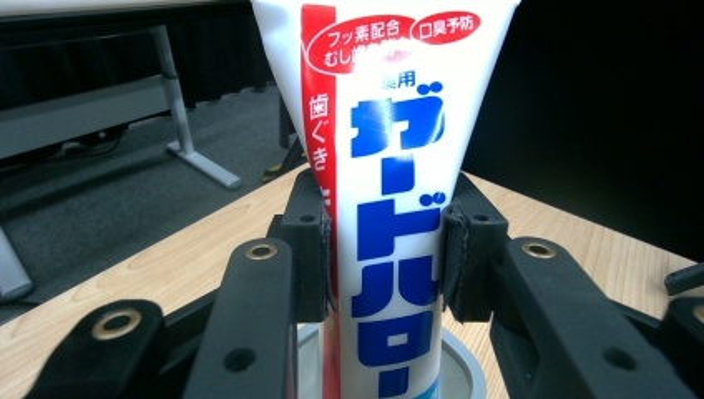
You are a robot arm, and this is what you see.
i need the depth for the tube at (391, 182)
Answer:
About 8.5 cm.
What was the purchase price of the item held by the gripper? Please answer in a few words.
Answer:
The photo does not show this.
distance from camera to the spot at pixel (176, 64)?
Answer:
It's 200.9 cm away.
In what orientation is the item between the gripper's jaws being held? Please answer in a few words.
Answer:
Upright.
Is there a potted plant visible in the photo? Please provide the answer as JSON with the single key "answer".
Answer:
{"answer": "no"}
